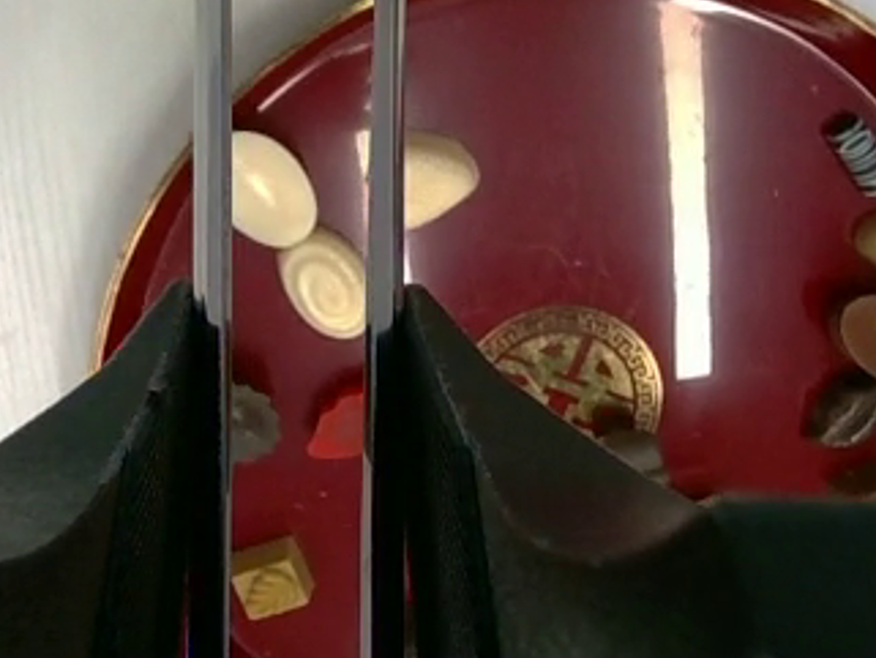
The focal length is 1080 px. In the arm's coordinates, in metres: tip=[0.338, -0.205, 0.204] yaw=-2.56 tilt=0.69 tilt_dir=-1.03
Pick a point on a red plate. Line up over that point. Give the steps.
Red plate: at (637, 94)
Spot straight below the gripper: (285, 126)
Offset right in the picture ≈ 0.109 m
Offset up in the picture ≈ 0.010 m
Picture right, in the arm's axes = (cos(yaw), sin(yaw)) = (cos(-2.56), sin(-2.56)) = (-0.836, -0.549)
Picture up, in the arm's axes = (-sin(yaw), cos(yaw)) = (0.549, -0.836)
Move = offset right * picture right + offset up * picture up = 0.109 * (-0.836, -0.549) + 0.010 * (0.549, -0.836) = (-0.086, -0.068) m
Goal = tip + move = (0.338, -0.205) + (-0.086, -0.068) = (0.252, -0.273) m
Length of the move = sqrt((-0.086)^2 + (-0.068)^2) = 0.110 m
Lined up before moving (within 0.02 m)? 0.110 >= 0.02, so no
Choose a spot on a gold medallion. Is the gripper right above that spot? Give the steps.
Gold medallion: at (577, 359)
Spot straight below the gripper: (285, 126)
Offset right in the picture ≈ 0.096 m
Offset up in the picture ≈ -0.078 m
Picture right, in the arm's axes = (cos(yaw), sin(yaw)) = (cos(-2.56), sin(-2.56)) = (-0.836, -0.549)
Picture up, in the arm's axes = (-sin(yaw), cos(yaw)) = (0.549, -0.836)
Move = offset right * picture right + offset up * picture up = 0.096 * (-0.836, -0.549) + (-0.078) * (0.549, -0.836) = (-0.123, 0.013) m
Goal = tip + move = (0.338, -0.205) + (-0.123, 0.013) = (0.215, -0.192) m
Length of the move = sqrt((-0.123)^2 + 0.013^2) = 0.124 m
Lined up (within 0.02 m)? 0.124 >= 0.02, so no
